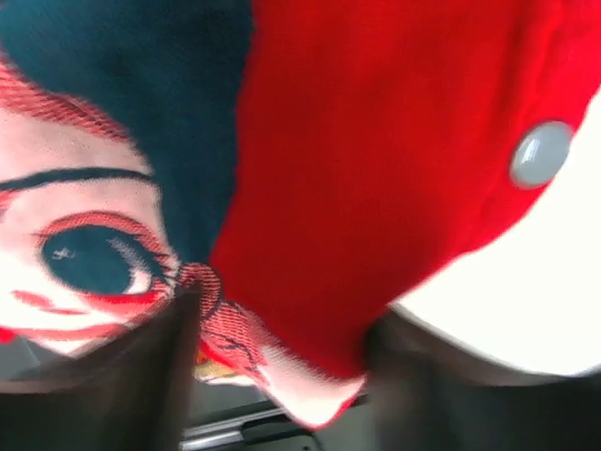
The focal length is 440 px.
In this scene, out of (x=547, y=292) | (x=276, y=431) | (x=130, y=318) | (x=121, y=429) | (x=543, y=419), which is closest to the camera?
(x=543, y=419)

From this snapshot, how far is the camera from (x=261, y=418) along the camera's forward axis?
38.6 cm

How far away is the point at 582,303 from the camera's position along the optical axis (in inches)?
12.26

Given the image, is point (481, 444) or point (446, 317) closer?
point (481, 444)

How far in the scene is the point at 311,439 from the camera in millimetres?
382

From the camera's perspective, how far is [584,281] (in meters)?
0.306

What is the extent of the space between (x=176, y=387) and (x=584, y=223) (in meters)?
0.295

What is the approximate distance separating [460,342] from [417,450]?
0.283 meters

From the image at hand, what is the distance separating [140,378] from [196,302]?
0.050 meters

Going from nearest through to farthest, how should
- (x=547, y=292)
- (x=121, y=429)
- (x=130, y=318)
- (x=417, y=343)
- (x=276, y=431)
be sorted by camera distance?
1. (x=121, y=429)
2. (x=417, y=343)
3. (x=130, y=318)
4. (x=547, y=292)
5. (x=276, y=431)

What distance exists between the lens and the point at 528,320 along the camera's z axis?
0.321 metres

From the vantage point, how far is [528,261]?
308 mm

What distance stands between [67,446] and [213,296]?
0.291 feet

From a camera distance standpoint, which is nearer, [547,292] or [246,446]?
[547,292]

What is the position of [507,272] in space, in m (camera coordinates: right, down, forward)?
(0.147, 0.034, 0.313)

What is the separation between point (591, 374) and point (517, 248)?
0.295m

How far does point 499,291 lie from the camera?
31.8 centimetres

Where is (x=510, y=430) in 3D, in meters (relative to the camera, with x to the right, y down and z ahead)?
(0.025, 0.024, 0.051)

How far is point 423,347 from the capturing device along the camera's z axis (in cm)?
8.7

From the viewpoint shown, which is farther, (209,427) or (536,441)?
(209,427)

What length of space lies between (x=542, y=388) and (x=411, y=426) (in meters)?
0.041

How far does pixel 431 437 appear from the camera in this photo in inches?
2.72

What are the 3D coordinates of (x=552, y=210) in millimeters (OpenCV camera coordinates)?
(169, -10, 295)
